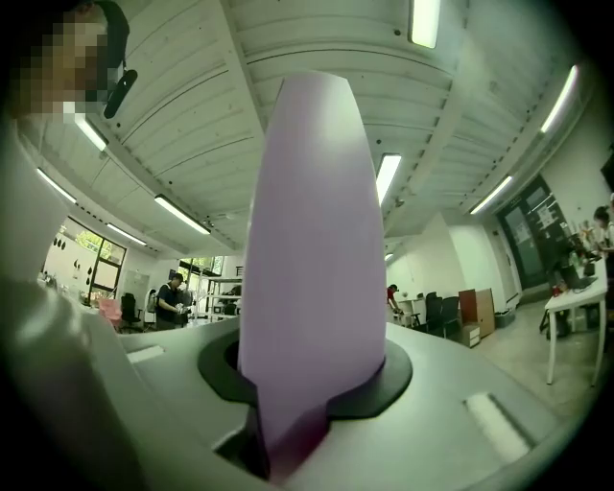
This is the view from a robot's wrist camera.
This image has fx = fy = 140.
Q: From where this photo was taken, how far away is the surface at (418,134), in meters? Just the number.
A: 1.26
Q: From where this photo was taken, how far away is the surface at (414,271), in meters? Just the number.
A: 3.52
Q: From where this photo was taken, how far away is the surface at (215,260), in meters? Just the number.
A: 7.40
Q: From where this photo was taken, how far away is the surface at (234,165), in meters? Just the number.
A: 1.66
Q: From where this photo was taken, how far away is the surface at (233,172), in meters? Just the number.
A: 1.76
